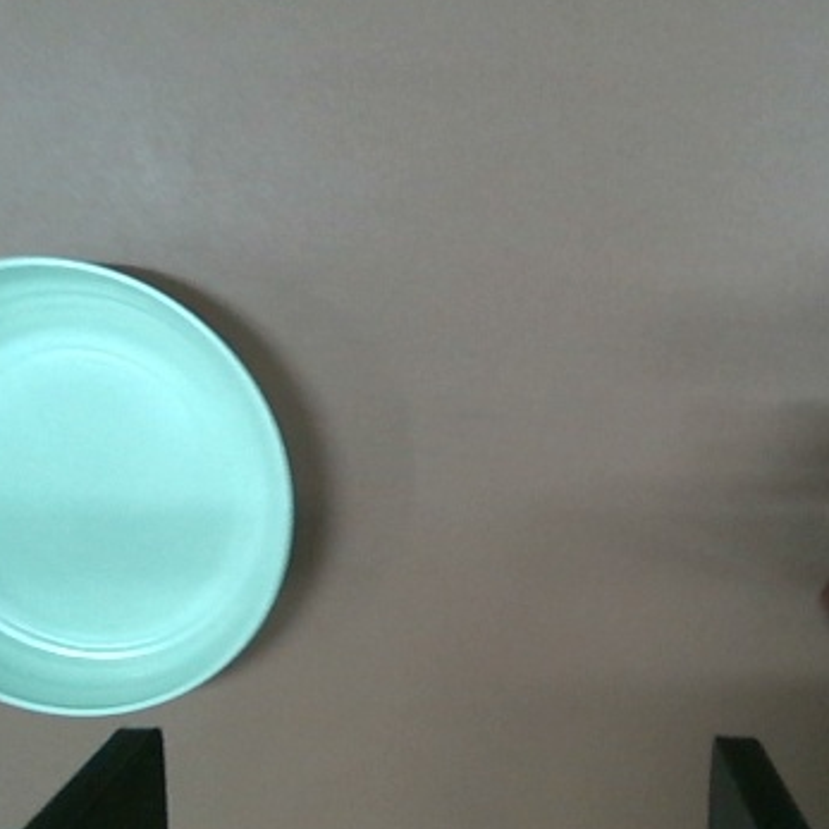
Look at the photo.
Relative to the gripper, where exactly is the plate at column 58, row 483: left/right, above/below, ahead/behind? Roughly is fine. 18 cm to the left, 2 cm up, 25 cm forward.
